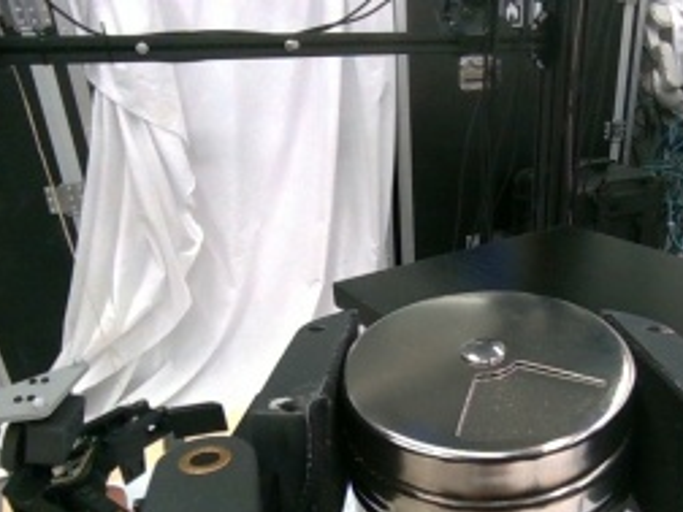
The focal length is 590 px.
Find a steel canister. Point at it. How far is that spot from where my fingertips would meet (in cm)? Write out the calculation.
Where the fingertips would meet: pixel (471, 357), depth ≈ 11.2 cm
Steel canister: pixel (491, 372), depth ≈ 8.2 cm
Forward = object depth − fingertip depth = 8.2 − 11.2 = -3.0 cm
Right of the fingertips ≈ 0.0 cm
Down from the fingertips ≈ 0.0 cm
Straight-line distance = √(forward² + right² + down²) = √((-3.0)² + 0.0² + 0.0²) = 3.0 cm
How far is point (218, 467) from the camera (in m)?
0.065
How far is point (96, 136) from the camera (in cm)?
150.2
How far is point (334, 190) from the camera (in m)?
1.842
